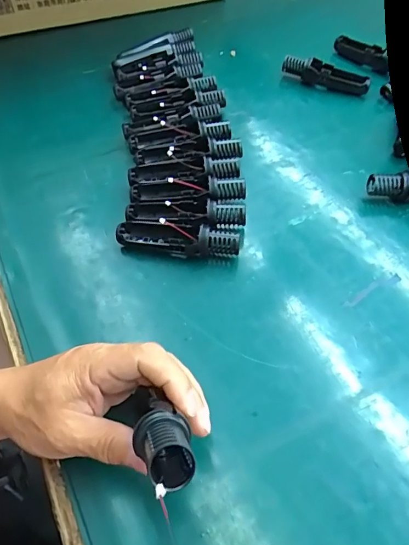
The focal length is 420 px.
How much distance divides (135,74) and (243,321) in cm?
40.1

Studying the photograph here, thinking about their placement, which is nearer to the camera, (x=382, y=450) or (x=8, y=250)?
(x=382, y=450)

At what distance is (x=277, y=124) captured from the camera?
541mm

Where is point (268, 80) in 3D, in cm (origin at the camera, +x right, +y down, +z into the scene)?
(9.3, -27.7, 60.3)

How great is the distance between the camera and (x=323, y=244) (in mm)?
425

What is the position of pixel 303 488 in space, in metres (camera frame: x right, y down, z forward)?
(0.070, 0.154, 0.297)

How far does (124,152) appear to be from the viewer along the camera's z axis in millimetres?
501

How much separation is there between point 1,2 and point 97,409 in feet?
2.169

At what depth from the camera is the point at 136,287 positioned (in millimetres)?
399

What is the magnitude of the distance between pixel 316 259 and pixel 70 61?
515mm

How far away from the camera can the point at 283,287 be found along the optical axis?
1.299 feet

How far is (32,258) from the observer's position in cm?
42.0

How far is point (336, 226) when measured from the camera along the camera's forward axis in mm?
435

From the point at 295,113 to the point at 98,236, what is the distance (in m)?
0.320

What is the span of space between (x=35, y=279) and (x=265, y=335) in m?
0.228

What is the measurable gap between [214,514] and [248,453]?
0.047 meters

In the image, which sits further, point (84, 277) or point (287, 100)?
point (287, 100)

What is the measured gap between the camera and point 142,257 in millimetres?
414

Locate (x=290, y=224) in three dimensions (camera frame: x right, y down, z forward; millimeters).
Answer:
(92, -51, 443)

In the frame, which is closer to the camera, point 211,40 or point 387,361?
point 387,361

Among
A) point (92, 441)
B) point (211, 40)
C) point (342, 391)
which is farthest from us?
point (211, 40)

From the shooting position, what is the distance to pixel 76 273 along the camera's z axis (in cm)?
40.7

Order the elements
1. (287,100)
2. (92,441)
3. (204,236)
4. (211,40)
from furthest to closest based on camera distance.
(211,40), (287,100), (204,236), (92,441)
